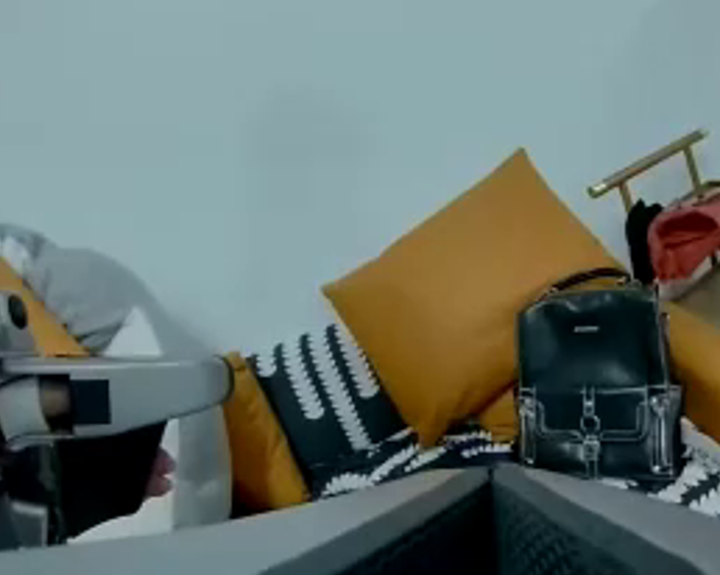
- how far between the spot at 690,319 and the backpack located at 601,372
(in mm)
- 203 millimeters
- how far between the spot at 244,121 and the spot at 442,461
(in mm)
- 792 millimeters
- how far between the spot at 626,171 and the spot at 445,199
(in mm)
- 393 millimeters
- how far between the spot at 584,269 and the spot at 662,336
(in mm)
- 231 millimeters
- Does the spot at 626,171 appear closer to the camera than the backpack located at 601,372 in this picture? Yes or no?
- no
